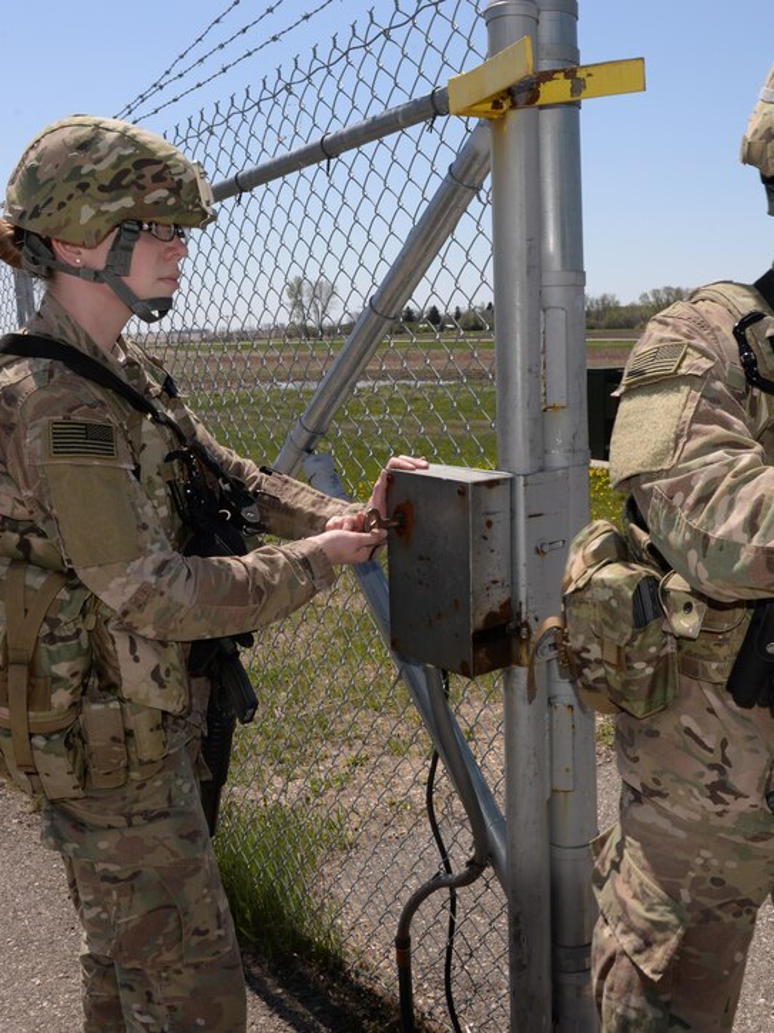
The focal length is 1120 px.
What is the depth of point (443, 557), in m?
2.012
